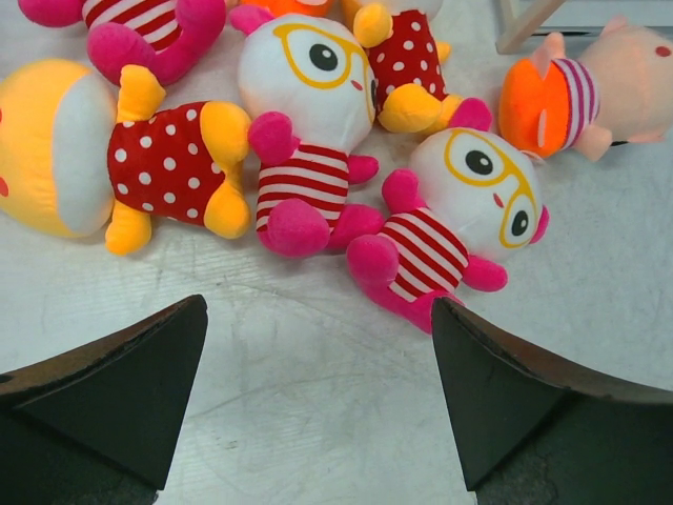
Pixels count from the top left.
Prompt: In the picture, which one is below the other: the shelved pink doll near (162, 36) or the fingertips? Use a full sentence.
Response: The fingertips appear below the shelved pink doll near (162, 36) in the picture.

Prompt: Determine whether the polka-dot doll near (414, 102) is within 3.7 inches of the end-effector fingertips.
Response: no

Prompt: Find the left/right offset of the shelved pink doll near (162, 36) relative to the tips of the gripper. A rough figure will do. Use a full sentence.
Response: The side offset from the fingertips to the shelved pink doll near (162, 36) works out to 5 inches left.

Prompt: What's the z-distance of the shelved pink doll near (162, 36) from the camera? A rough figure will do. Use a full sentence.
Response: The camera sees the shelved pink doll near (162, 36) at a depth of 12 inches.

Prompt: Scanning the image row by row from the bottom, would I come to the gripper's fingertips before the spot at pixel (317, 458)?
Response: No.

